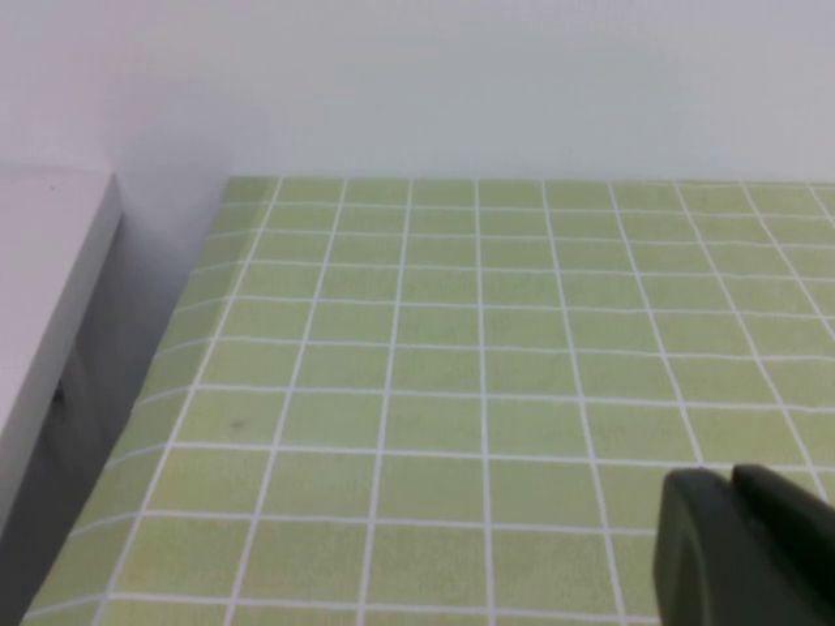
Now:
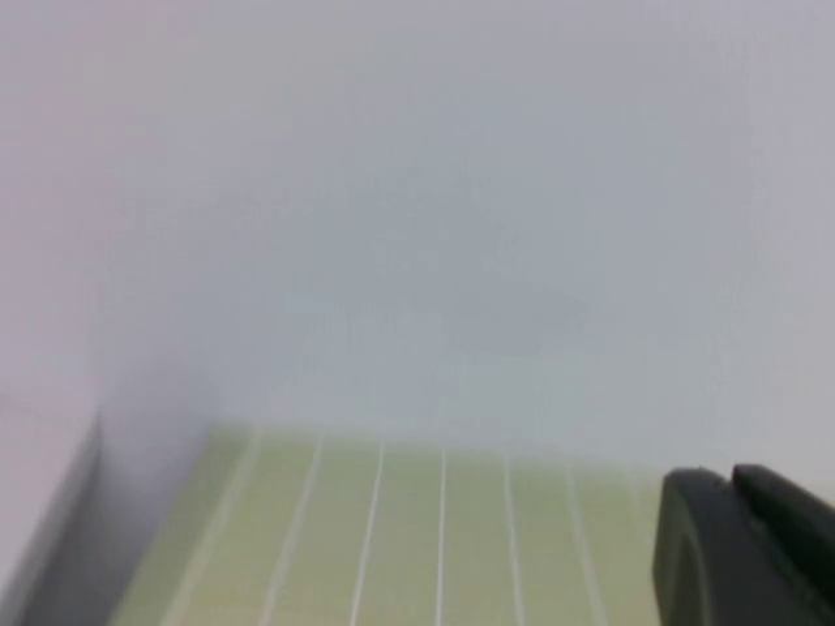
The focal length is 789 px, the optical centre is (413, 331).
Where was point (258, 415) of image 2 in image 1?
[275, 158]
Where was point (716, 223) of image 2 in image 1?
out of view
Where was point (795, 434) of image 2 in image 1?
out of view
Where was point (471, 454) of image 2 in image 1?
[504, 181]
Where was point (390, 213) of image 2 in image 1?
out of view
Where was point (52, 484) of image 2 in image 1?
[75, 244]
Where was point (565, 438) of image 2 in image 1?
[605, 154]
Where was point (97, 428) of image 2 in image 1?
[110, 186]
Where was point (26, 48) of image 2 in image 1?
out of view
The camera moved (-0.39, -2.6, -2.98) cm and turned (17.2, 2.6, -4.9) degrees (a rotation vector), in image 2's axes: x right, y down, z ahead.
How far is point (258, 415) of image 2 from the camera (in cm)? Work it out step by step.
Match in image 1: (275, 158)
Lens distortion: small
Without the rotation = (275, 158) rotated by (-17.2, -2.6, 4.9) degrees = (246, 385)
Shift in y = 385 - 415 = -30 px
Pixels from centre = 385 - 331 = 54 px
Depth = (focal length * move down - pixels from centre * move ahead) / shift = (789 * (-2.6) - 54 * (-2.98)) / (-30) = (-2051.4 - (-160.92)) / (-30) = -1890.48 / (-30) = 63.0 cm
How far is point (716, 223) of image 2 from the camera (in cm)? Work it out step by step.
Match in image 1: out of view, so can't triangulate
Depth by eye ≈ 54.8 cm
